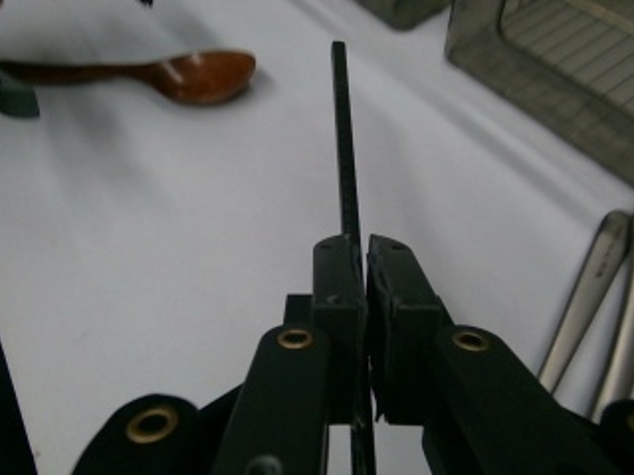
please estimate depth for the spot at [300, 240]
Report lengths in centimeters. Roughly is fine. 20 cm
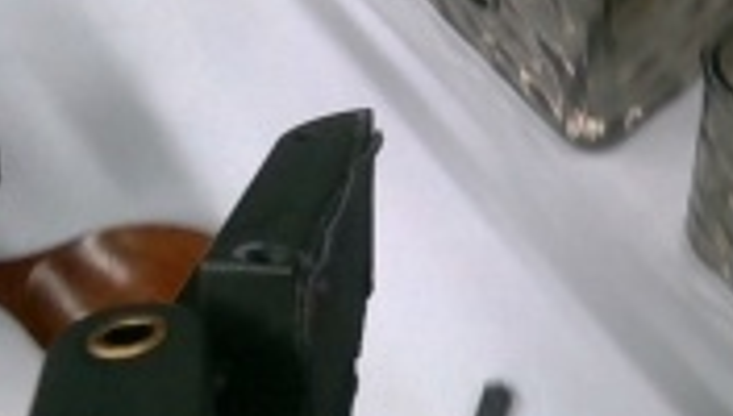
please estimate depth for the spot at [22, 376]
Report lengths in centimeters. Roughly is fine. 25 cm
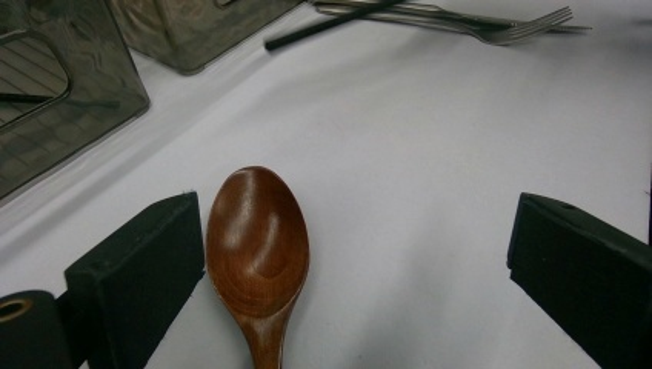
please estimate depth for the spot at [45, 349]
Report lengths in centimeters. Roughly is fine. 5 cm
